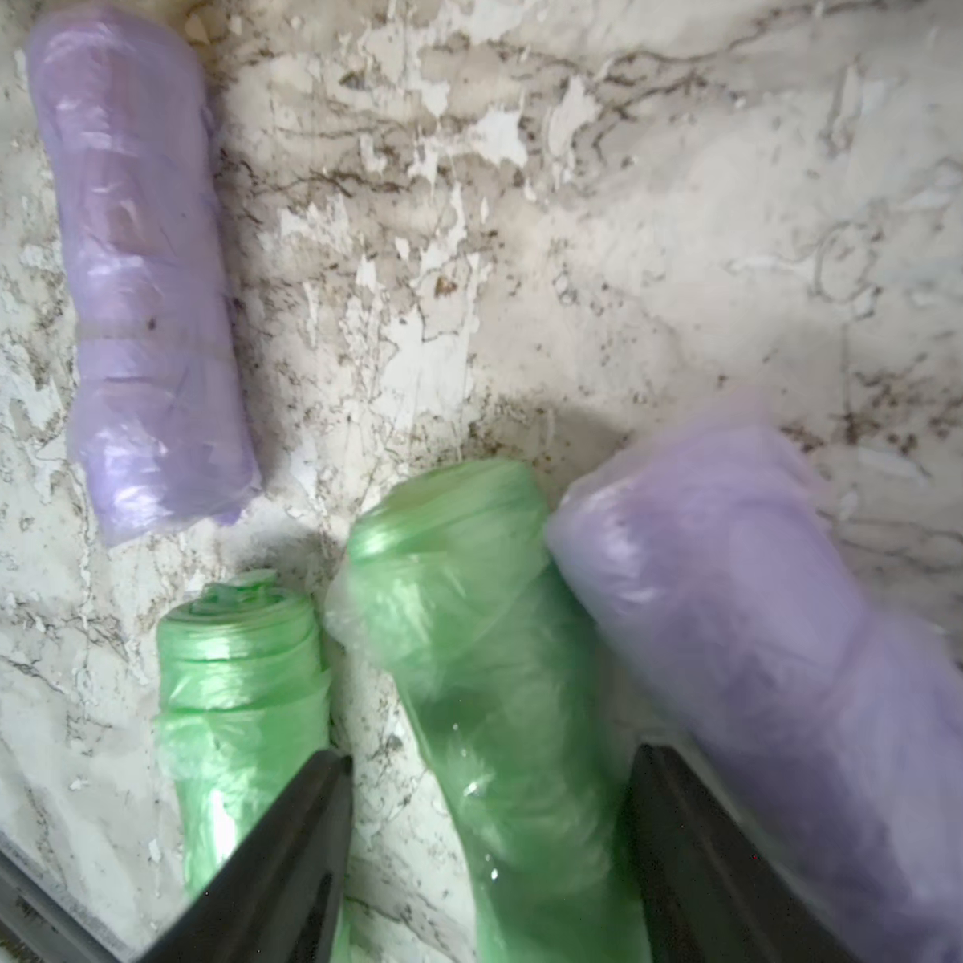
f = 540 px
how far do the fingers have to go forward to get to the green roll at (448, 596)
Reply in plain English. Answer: About 0.5 centimetres, forward only.
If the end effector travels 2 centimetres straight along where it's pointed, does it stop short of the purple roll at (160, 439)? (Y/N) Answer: Y.
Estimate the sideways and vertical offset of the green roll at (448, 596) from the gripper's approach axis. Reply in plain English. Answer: In the gripper's own frame, pointing the fingers straight at the green roll at (448, 596) calls for a shift of 0.5 centimetres left and 3.5 centimetres up.
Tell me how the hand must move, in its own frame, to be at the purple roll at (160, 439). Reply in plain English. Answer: It's 6.9 centimetres left, 4.3 centimetres up and 4.4 centimetres forward.
